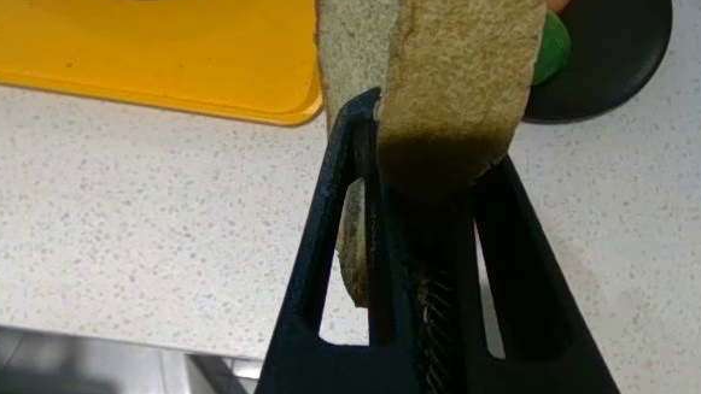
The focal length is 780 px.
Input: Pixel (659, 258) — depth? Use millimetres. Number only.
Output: 571
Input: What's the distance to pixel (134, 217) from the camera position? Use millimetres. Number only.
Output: 554
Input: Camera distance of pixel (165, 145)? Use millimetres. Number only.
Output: 569
